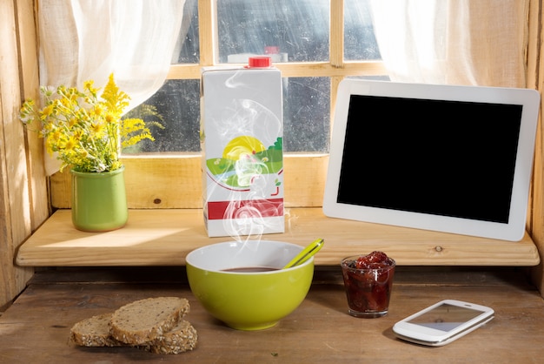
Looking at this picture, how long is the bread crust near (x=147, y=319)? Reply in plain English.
Judging from the image, the bread crust near (x=147, y=319) is about 0.09 m long.
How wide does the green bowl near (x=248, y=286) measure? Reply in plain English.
For the green bowl near (x=248, y=286), the width is 0.13 m.
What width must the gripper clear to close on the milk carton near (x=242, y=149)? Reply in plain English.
The real width of the milk carton near (x=242, y=149) is roughly 0.10 m.
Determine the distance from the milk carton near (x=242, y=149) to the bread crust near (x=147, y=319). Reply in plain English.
The actual distance between the milk carton near (x=242, y=149) and the bread crust near (x=147, y=319) is close to 0.26 m.
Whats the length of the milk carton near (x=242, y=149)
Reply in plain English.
The estimate for the length of the milk carton near (x=242, y=149) is 0.21 m.
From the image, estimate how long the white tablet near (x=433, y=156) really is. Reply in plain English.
Measured along its longest side, the white tablet near (x=433, y=156) is about 0.25 m.
